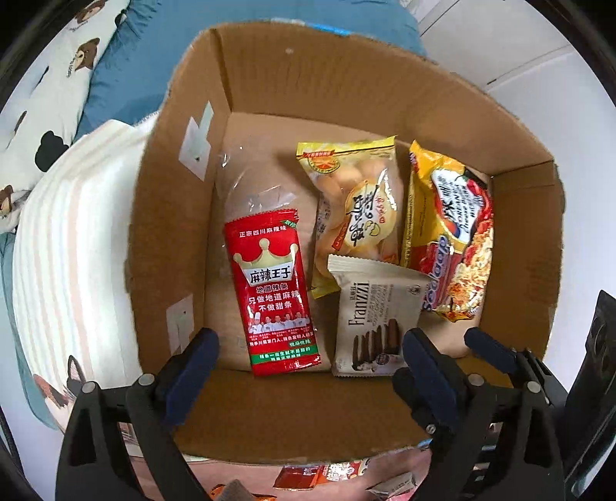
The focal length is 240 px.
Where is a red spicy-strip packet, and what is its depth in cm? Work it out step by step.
Position in the image: (261, 242)
Edges: (237, 298), (305, 287)
Size in pixels = sqrt((305 - 237)**2 + (298 - 287)**2) = 69 px
True size ~ 5.5 cm
Distance from the camera = focal length * true size / size in pixels = 240 * 5.5 / 69 = 19.1 cm
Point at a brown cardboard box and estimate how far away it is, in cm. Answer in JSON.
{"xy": [285, 84], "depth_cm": 13.6}
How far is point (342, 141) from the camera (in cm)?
19.0
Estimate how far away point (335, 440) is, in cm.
12.3
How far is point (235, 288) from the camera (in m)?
0.188
